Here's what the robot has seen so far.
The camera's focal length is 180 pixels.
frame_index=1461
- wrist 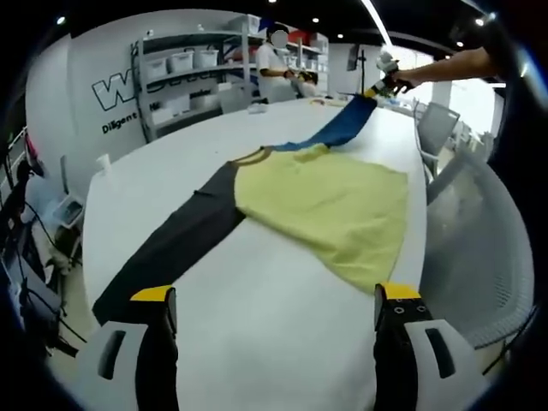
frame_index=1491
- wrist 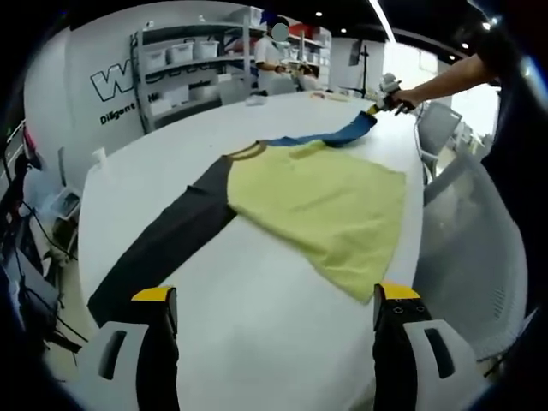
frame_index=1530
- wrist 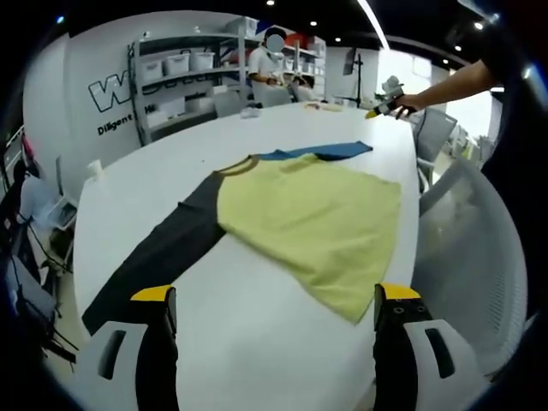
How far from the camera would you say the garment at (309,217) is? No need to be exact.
about 12 inches
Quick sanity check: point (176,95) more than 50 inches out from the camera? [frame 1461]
yes
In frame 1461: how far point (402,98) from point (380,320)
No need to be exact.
about 209 inches
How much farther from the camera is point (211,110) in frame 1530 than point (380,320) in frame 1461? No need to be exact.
80 inches
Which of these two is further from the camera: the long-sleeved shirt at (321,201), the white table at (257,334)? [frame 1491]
the long-sleeved shirt
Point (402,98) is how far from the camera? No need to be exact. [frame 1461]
about 128 inches
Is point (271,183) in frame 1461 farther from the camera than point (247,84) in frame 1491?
no
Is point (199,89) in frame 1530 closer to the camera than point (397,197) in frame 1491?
no
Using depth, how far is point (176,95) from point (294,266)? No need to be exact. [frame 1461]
about 112 inches
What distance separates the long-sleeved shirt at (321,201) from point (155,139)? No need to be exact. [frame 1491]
about 31 inches
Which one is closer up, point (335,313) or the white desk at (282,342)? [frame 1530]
the white desk at (282,342)
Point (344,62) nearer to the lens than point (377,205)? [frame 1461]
no
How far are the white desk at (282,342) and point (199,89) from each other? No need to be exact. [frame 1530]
about 124 inches
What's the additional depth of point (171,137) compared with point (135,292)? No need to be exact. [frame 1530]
about 26 inches
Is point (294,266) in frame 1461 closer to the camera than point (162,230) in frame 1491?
yes
